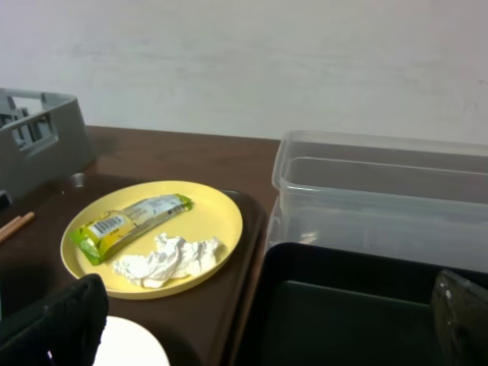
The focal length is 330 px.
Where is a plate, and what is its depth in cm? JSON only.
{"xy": [215, 220], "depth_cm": 39.0}
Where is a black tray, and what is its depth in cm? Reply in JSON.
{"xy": [341, 313], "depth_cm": 29.1}
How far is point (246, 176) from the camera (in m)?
0.501
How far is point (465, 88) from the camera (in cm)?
53.6
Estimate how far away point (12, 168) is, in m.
0.392
